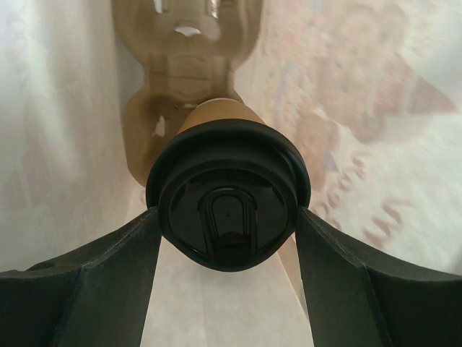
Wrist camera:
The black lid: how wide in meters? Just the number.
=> 0.076
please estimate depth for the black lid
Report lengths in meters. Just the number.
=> 0.133
